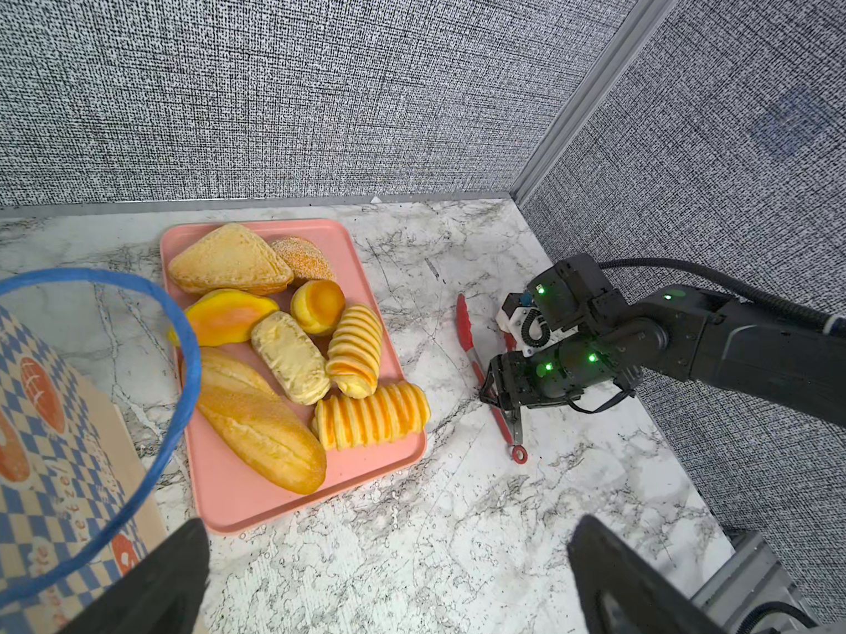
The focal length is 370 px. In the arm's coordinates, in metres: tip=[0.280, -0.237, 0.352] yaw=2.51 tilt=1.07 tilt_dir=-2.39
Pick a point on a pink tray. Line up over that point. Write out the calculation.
Pink tray: at (237, 499)
Going straight down, the gripper lands at: (268, 573)
Offset right in the picture ≈ -0.039 m
Offset up in the picture ≈ 0.060 m
Picture right, in the arm's axes = (cos(yaw), sin(yaw)) = (cos(2.51), sin(2.51)) = (-0.807, 0.590)
Picture up, in the arm's axes = (-sin(yaw), cos(yaw)) = (-0.590, -0.807)
Move = offset right × picture right + offset up × picture up = -0.039 × (-0.807, 0.590) + 0.060 × (-0.590, -0.807) = (-0.004, -0.071) m
New position = tip + move = (0.280, -0.237) + (-0.004, -0.071) = (0.276, -0.308) m
Distance to move = √((-0.004)² + (-0.071)²) = 0.071 m
Lined up before moving (within 0.02 m)? 0.071 ≥ 0.02, so no
